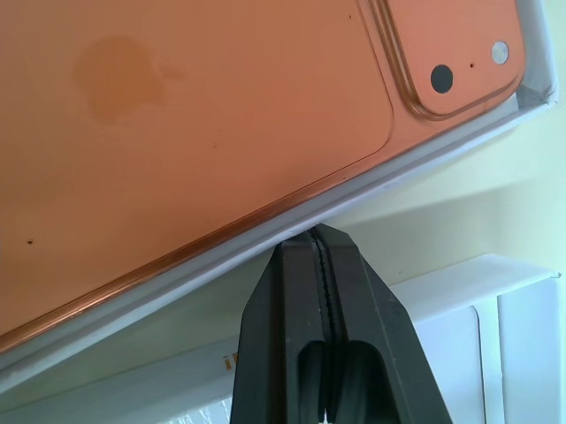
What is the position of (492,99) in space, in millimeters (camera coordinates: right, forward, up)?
(56, 91, 30)

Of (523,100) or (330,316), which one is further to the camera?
(523,100)

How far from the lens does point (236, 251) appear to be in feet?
0.270

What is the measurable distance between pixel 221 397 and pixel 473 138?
0.310ft

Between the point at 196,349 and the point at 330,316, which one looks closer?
the point at 330,316

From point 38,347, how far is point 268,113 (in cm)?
7.5

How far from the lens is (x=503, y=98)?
0.093 m

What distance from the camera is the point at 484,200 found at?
11.5cm

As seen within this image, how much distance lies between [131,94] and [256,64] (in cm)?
3.0

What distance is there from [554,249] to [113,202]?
14.5 cm

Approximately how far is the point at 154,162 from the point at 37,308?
1.63 inches

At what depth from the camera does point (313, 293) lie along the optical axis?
0.218ft

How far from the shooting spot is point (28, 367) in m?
0.077

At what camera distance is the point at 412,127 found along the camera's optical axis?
91 millimetres

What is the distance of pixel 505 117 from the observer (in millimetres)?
97

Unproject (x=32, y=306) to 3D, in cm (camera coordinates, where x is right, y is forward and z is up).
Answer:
(-5.4, 7.6, -2.1)

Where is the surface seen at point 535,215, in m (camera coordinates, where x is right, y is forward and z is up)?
(0.090, 0.121, -0.001)

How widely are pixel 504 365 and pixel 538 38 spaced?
0.103m

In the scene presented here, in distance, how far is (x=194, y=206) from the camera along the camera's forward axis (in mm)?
79

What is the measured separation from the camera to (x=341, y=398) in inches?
2.48
